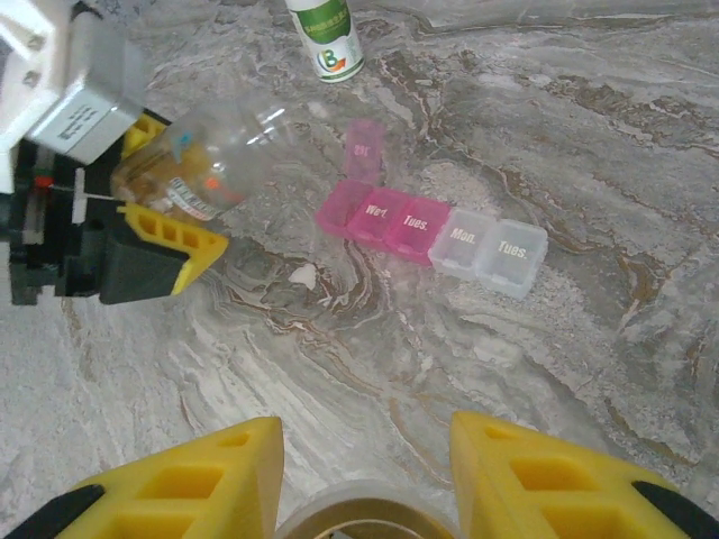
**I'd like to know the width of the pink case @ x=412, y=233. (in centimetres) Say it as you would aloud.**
Three centimetres

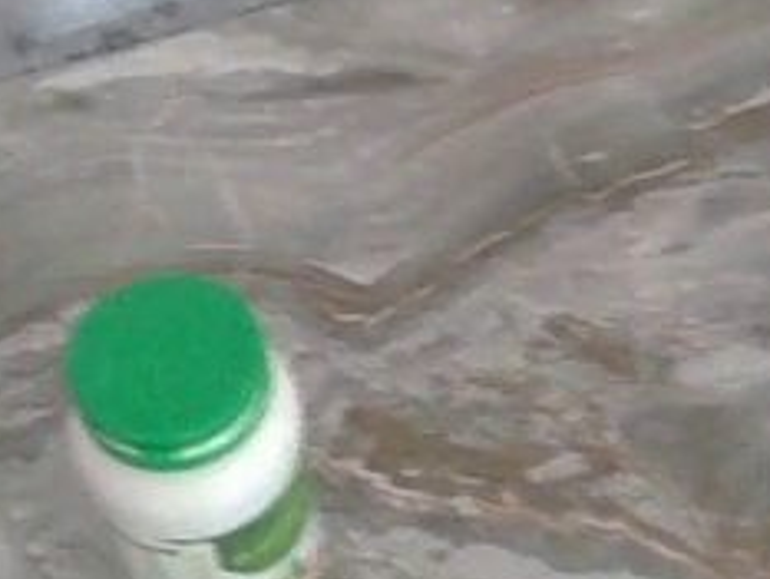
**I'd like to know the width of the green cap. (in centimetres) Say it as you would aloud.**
Four centimetres

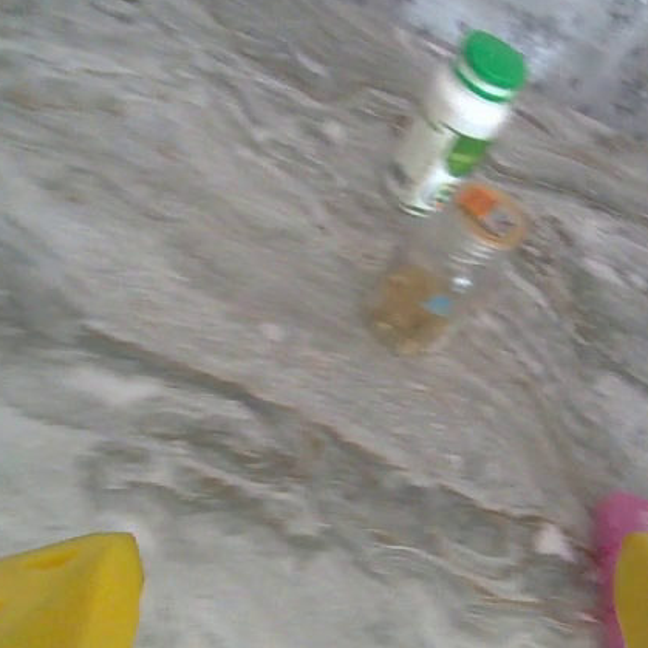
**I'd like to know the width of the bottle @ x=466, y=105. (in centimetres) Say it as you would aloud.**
Five centimetres

